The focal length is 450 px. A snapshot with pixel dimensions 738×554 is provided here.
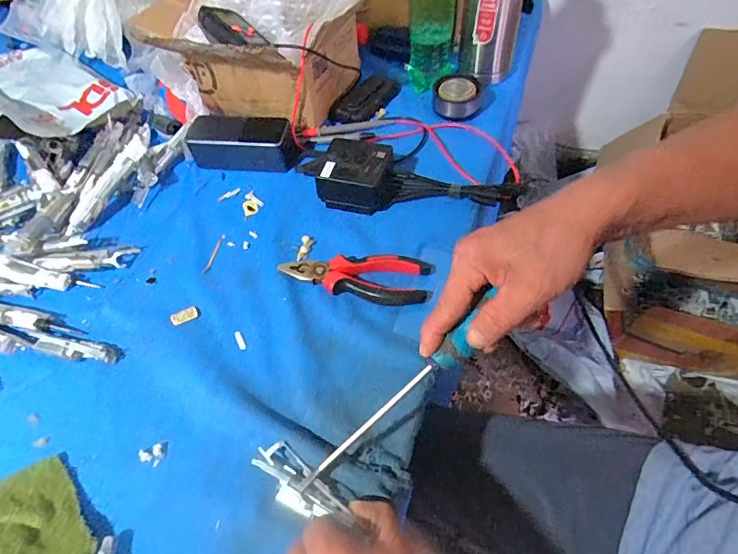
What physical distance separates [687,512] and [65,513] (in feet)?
1.668

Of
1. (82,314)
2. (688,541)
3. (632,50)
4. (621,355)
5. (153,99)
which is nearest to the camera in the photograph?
(688,541)

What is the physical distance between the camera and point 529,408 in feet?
3.285

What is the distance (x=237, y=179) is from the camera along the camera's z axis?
0.583m

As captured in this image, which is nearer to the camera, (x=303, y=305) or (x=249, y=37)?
(x=303, y=305)

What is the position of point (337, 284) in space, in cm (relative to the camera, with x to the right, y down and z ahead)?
(-3.3, 0.8, 47.1)

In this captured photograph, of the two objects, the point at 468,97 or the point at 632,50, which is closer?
the point at 468,97

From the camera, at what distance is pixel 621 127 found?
3.346 feet

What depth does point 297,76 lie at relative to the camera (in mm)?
559

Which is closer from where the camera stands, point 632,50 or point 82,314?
point 82,314

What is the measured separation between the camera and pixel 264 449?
1.234 feet

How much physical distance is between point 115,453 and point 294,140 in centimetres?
42.2

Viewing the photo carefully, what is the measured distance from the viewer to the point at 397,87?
2.175 ft

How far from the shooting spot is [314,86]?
0.574 meters

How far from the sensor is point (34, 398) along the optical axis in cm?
43.2

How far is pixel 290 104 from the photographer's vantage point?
597mm

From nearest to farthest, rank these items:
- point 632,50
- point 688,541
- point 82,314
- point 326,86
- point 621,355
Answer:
point 688,541 < point 82,314 < point 326,86 < point 632,50 < point 621,355

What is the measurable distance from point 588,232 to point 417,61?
46.3 centimetres

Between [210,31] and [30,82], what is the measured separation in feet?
1.059

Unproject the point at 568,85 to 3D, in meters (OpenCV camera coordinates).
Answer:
(0.414, -0.397, 0.941)

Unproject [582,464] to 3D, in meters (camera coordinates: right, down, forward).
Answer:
(0.218, 0.192, 0.463)

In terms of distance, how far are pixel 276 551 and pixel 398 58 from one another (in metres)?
0.665

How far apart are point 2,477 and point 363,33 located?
0.702 m
